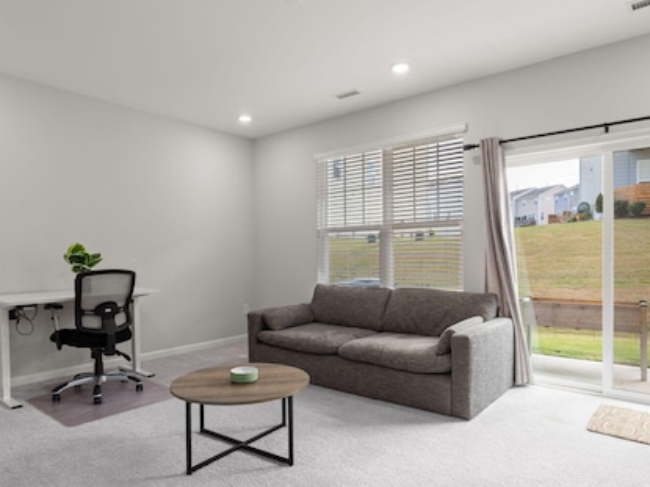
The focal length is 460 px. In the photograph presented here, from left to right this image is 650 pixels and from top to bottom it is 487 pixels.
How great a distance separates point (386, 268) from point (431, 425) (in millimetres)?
2118

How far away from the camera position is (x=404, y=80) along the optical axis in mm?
4245

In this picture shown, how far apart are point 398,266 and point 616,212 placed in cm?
201

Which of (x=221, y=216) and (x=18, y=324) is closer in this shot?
(x=18, y=324)

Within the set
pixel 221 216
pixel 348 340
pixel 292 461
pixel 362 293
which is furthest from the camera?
pixel 221 216

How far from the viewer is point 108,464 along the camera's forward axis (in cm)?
250

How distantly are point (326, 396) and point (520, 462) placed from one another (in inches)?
63.1

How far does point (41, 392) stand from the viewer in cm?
387

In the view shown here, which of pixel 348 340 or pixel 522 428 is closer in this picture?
pixel 522 428

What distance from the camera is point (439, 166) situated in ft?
14.8

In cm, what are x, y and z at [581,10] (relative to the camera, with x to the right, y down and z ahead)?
(168, -152, 306)

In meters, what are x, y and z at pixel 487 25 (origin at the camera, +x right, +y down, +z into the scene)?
(1.13, -1.51, 3.25)

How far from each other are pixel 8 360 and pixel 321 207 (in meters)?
3.39

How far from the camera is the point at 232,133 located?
19.6ft

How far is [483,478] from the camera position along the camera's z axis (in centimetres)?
229

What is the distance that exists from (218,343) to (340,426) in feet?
10.1

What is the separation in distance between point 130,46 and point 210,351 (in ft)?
11.0

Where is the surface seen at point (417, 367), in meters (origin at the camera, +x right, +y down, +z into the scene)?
(0.67, 0.90, 3.23)

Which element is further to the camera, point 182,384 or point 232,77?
point 232,77

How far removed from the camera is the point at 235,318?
596 centimetres

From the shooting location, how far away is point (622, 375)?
11.6 ft

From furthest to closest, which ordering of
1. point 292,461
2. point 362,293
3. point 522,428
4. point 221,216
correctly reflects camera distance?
point 221,216, point 362,293, point 522,428, point 292,461

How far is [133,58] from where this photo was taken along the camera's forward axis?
3.76 meters
